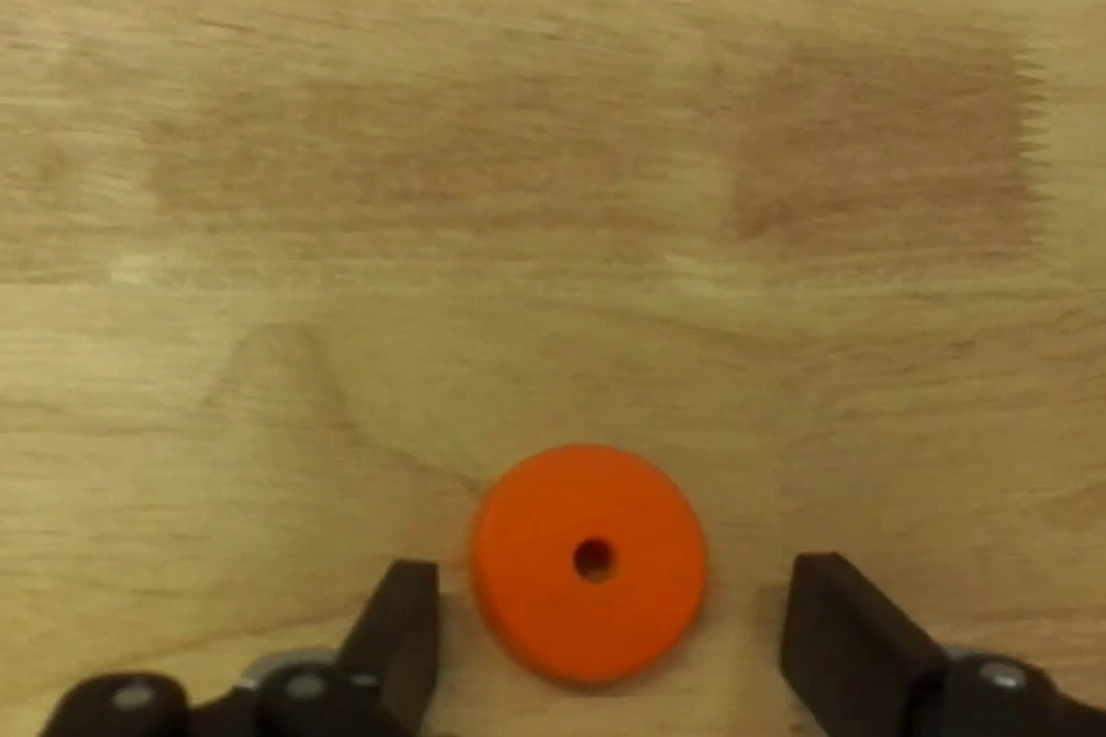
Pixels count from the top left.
**Question:** Can you estimate how far the pale wooden board at pixel (73,298) is from the slightly wider red-orange disc at pixel (589,571)?
(a) 6.4 in
(b) 3.8 in
**Answer:** (b)

**Question:** What is the depth value of the slightly wider red-orange disc?
(a) 4.4 in
(b) 6.4 in
(c) 3.0 in
**Answer:** (b)

**Question:** how wide would u say the slightly wider red-orange disc is
(a) 0.8 in
(b) 1.4 in
**Answer:** (b)

